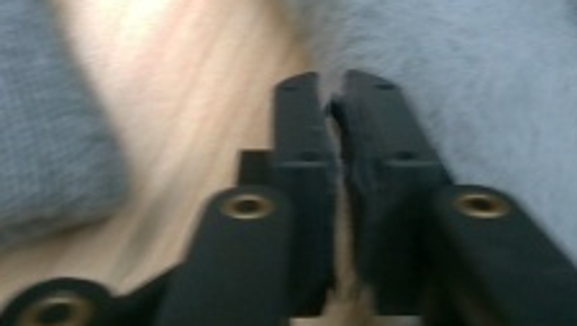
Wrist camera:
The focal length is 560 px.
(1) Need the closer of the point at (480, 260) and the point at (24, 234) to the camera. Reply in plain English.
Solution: The closer one is the point at (480, 260).
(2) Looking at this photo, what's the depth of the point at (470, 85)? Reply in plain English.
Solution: It's 0.119 m away.
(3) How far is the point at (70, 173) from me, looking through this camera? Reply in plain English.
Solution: Approximately 0.104 m.
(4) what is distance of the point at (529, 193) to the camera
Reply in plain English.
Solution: Depth: 0.116 m.
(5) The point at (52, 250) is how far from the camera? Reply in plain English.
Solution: About 0.125 m.
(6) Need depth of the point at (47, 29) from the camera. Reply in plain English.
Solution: 0.115 m, roughly.
